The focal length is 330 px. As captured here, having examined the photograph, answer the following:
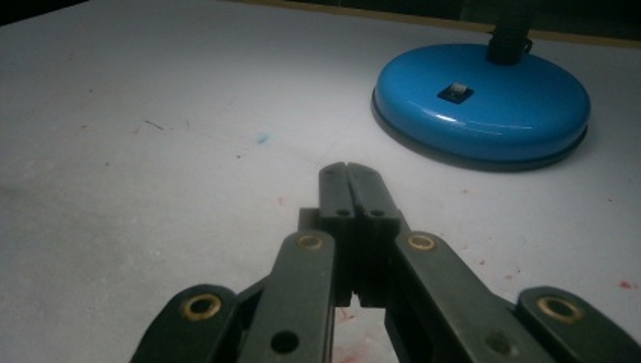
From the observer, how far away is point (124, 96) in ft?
0.91

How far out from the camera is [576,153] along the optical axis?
0.20 metres

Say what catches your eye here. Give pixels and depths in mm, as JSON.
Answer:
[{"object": "small black switch", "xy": [455, 93], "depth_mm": 206}]

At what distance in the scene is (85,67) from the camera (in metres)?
0.32

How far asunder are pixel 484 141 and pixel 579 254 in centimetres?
7.2

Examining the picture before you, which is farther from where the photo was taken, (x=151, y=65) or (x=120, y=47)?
(x=120, y=47)

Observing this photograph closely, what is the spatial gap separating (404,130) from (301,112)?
3.14 inches

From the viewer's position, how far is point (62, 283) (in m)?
0.15

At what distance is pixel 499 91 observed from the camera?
213 mm

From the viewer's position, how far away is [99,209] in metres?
0.18

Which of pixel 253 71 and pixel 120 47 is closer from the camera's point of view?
pixel 253 71

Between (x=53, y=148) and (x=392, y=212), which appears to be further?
(x=53, y=148)

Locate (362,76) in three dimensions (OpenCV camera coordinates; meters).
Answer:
(0.037, -0.093, 0.291)

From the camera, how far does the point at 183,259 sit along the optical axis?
0.504 feet

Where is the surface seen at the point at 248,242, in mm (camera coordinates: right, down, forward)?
(-35, 30, 160)

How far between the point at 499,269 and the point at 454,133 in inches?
3.21

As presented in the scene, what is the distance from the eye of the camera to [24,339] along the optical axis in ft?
0.42

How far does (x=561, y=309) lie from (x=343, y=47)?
0.33 metres
